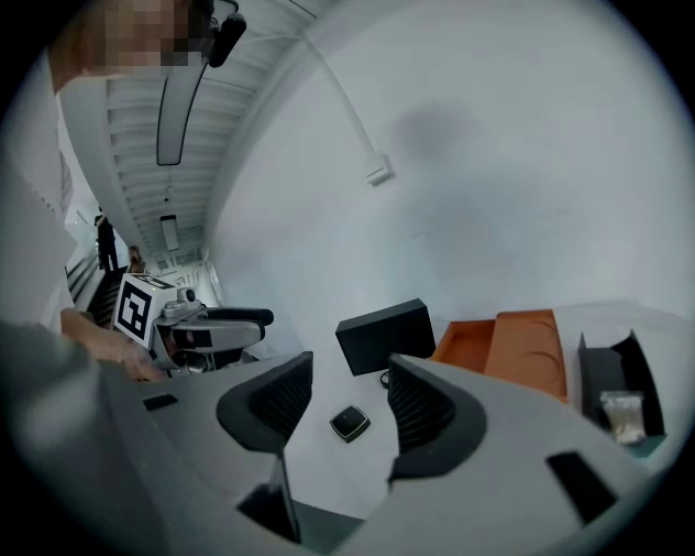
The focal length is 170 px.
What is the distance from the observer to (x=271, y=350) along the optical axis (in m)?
1.78

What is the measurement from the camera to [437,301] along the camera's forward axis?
527mm

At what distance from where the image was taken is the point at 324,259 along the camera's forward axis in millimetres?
797

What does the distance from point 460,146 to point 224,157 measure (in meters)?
2.12

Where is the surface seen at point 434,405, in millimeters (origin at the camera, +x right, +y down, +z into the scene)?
(40, 60, 61)

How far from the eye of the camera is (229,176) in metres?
1.31

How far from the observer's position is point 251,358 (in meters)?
2.79

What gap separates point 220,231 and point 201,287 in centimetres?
408.0

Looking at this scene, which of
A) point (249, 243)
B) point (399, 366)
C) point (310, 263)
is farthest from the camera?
point (249, 243)

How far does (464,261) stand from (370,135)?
54.0cm

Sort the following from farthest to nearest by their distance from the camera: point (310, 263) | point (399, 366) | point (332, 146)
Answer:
point (310, 263), point (332, 146), point (399, 366)

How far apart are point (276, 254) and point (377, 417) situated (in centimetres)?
104.9

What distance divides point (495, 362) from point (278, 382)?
1.089 ft

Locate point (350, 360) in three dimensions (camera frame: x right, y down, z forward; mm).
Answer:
(7, 226, 428)

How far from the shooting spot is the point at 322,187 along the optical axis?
2.240 ft

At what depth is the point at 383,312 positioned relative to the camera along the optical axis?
0.43 m

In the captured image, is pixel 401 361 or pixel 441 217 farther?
pixel 441 217

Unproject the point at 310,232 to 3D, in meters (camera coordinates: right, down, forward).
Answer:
(-0.184, -0.225, 0.805)

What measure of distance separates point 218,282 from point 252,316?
11.320 feet

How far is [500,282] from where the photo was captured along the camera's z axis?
0.39 metres

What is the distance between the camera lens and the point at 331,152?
600mm

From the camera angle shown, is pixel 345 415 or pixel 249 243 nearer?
pixel 345 415
